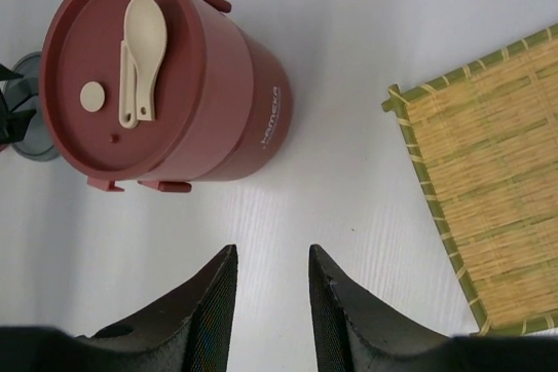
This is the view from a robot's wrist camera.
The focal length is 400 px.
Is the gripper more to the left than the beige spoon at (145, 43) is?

No.

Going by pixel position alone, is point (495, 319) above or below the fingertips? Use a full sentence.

In the picture, point (495, 319) is below the fingertips.

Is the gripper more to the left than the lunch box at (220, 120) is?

No.

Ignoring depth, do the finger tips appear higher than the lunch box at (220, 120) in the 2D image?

No.

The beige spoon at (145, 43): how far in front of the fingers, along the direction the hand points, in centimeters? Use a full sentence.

The forward offset of the beige spoon at (145, 43) from the gripper's fingertips along the approach axis is 15.7 centimeters.

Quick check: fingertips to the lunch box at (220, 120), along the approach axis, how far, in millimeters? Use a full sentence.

The gripper's remaining advance to be level with the lunch box at (220, 120) is 134 millimeters.

